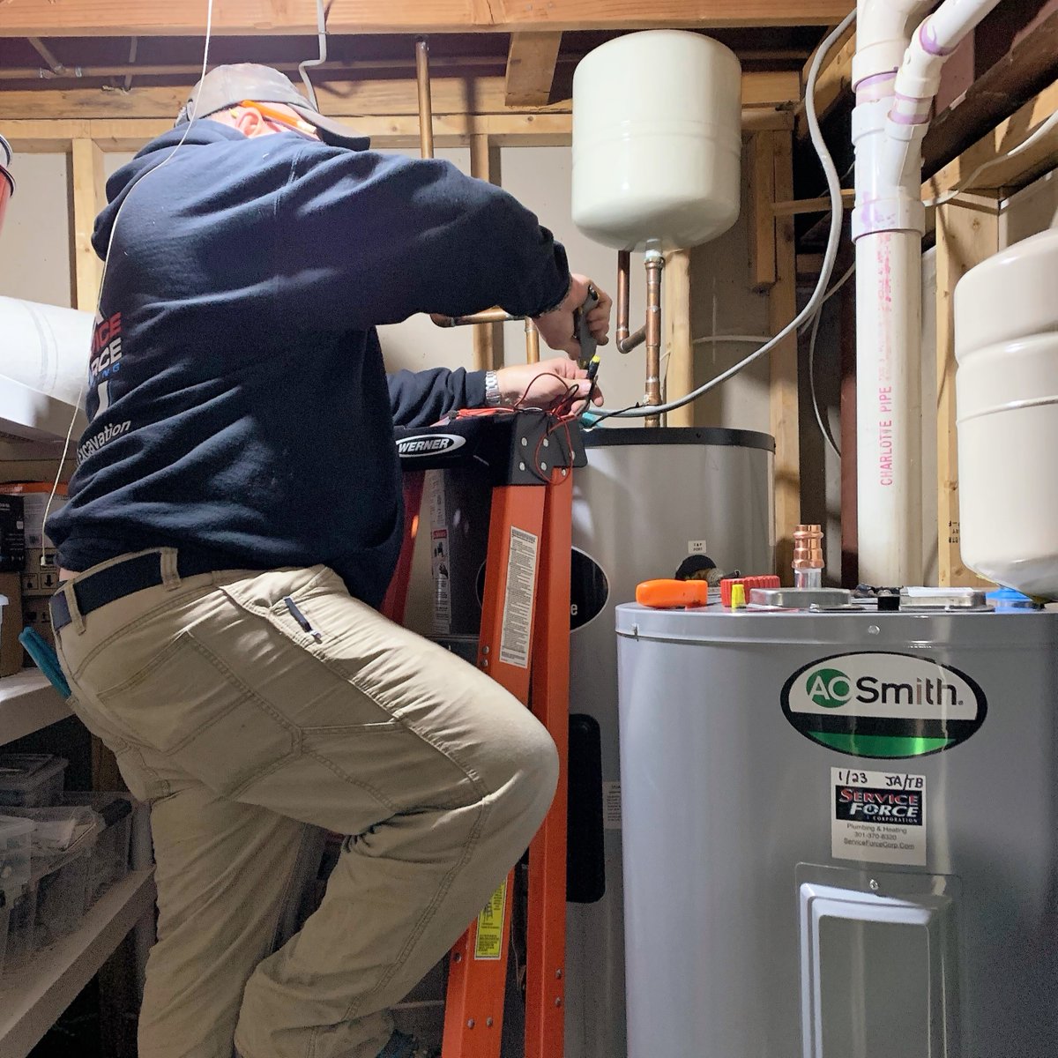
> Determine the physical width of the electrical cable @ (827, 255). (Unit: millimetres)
Best guess: 16 mm.
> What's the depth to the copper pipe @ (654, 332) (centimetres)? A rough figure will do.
That's 220 cm.
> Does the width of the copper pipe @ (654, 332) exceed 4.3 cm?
No
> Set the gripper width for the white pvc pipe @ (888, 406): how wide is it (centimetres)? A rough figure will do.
9 cm, roughly.
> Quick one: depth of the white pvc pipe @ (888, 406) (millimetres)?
It's 1745 mm away.
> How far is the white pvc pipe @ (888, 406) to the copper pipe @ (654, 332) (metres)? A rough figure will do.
About 0.57 m.
